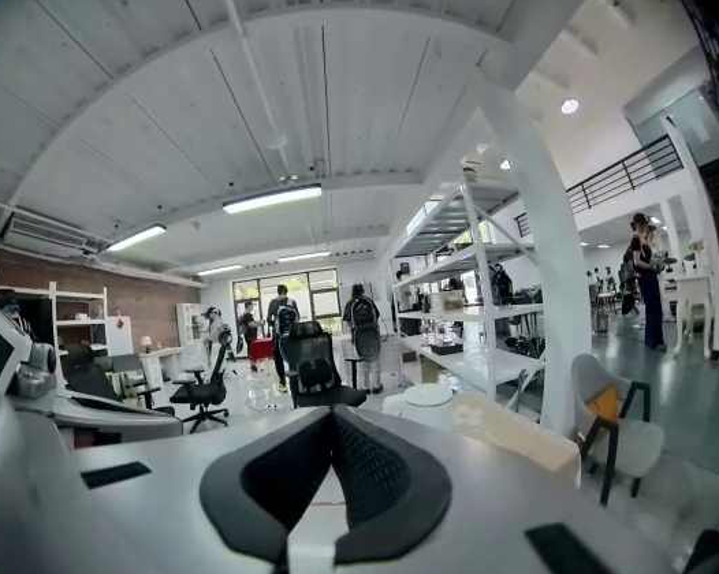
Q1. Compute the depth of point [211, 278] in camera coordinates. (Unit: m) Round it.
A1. approximately 4.4 metres

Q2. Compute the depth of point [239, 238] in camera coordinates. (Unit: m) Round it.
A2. approximately 3.7 metres

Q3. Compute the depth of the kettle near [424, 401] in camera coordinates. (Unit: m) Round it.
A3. approximately 0.5 metres

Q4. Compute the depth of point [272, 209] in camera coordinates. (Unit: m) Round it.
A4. approximately 3.0 metres

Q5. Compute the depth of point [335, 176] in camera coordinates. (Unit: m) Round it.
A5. approximately 2.5 metres

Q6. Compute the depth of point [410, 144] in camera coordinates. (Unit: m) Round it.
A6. approximately 2.1 metres

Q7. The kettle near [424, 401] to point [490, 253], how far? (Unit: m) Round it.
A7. approximately 1.3 metres

